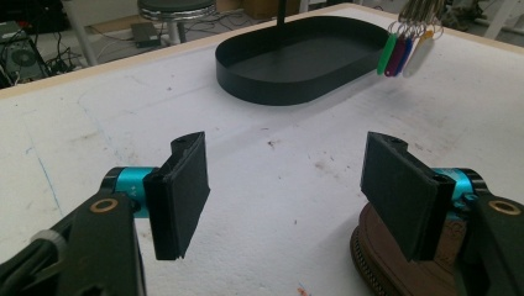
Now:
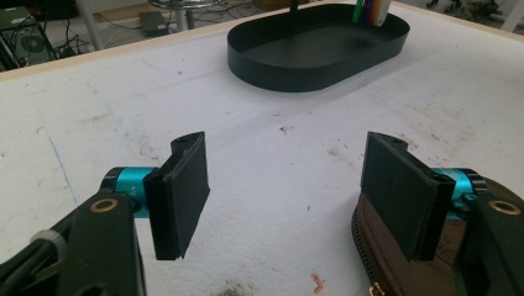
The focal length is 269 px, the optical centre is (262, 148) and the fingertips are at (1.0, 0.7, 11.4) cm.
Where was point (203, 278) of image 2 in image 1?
out of view
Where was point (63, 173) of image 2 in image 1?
[53, 194]
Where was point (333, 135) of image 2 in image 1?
[319, 147]
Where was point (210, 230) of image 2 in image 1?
[199, 247]
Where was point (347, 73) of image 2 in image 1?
[334, 84]
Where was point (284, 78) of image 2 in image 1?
[272, 92]
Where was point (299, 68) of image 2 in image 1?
[286, 82]
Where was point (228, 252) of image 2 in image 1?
[216, 269]
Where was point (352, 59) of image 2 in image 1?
[339, 71]
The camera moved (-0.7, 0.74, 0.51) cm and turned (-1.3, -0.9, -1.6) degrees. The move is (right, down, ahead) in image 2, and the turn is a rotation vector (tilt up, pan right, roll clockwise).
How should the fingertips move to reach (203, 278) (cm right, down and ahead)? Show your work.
Same point in image 1: out of view, so can't triangulate
Depth: about 15.4 cm
Right of the camera = (x - centre x) * depth / focal length = (203 - 262) * 15.4 / 269 = -3.4 cm
Down from the camera = (y - centre y) * depth / focal length = (278 - 148) * 15.4 / 269 = 7.4 cm
Offset = (right, down, depth) - fingertips = (-3.4, 7.4, 15.4) - (1.0, 0.7, 11.4) = (-4.4, 6.7, 4.0) cm
Between the fingers? no
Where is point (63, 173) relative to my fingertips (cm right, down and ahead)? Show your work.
Same point in image 1: (53, 194)
Lens distortion: small
With the camera's turn undone = (53, 194) rotated by (1.3, 0.9, 1.6) degrees = (59, 182)
Disparity in y = 182 - 173 = 9 px, too small to triangulate
Depth: about 20.5 cm
Right of the camera = (x - centre x) * depth / focal length = (63 - 262) * 20.5 / 269 = -15.2 cm
Down from the camera = (y - centre y) * depth / focal length = (173 - 148) * 20.5 / 269 = 1.9 cm
Offset = (right, down, depth) - fingertips = (-15.2, 1.9, 20.5) - (1.0, 0.7, 11.4) = (-16.2, 1.2, 9.1) cm
Between the fingers? no
